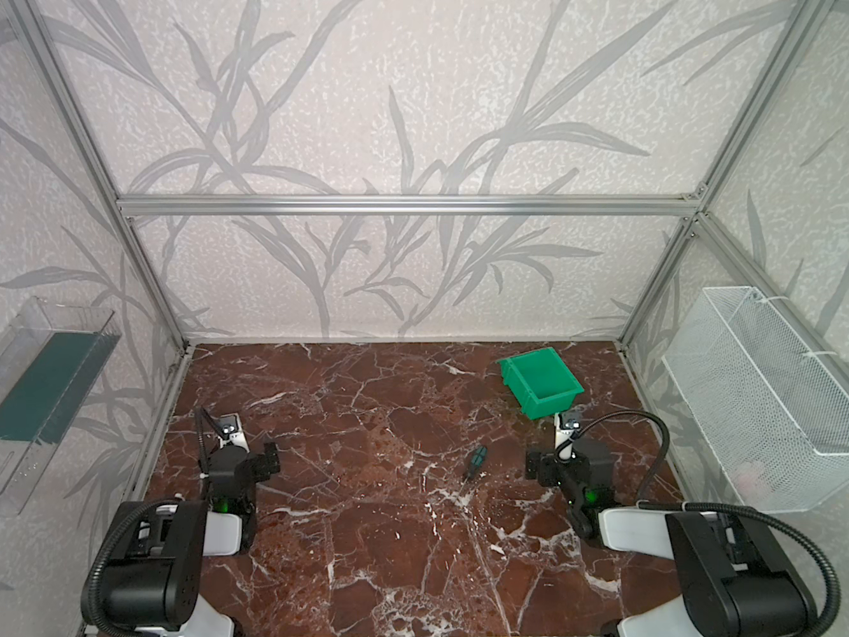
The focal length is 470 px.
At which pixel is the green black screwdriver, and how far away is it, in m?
(480, 456), 0.997 m
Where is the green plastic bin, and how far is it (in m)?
(540, 382), 1.052 m
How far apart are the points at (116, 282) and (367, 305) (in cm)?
56.5
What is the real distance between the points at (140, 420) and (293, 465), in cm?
39.7
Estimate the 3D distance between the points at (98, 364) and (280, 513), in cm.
42.6
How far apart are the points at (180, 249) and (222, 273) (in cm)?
10.3
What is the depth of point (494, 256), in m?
1.092
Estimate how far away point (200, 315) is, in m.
1.218
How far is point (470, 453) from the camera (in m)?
1.022
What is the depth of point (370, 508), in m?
0.943
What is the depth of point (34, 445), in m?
0.600
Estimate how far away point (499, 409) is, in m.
1.103
